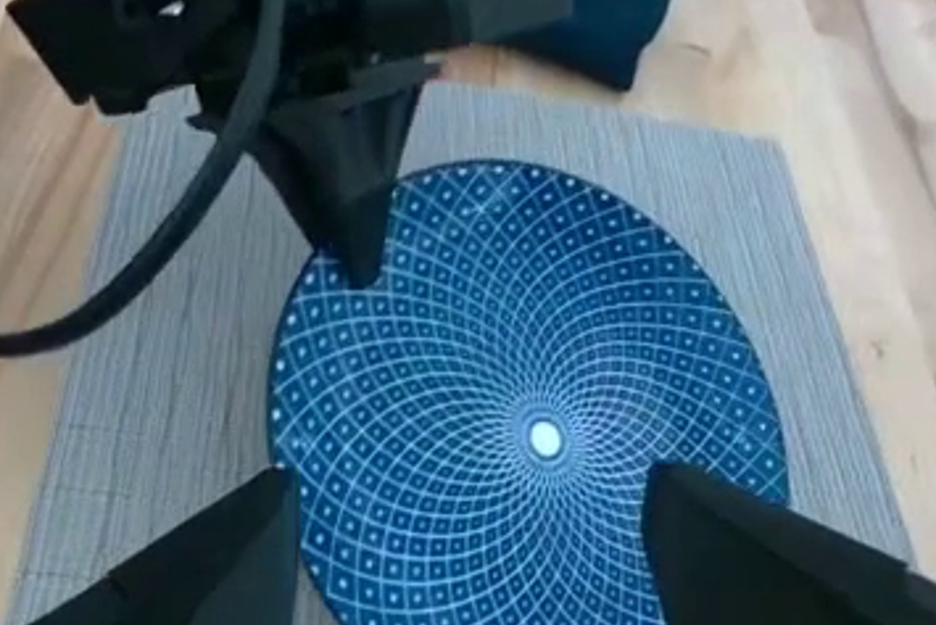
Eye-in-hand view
Someone wants to drag the plate at <494, 383> to the placemat at <159, 441>. Do they drag it right or left in the picture?

left

Will moving the gripper forward by 300mm overshoot the placemat at <159, 441> at the fingertips? Return a boolean.

true

Would a 110mm forward shift leave the gripper's fingertips beyond the plate at <494, 383>? Return a boolean.

false

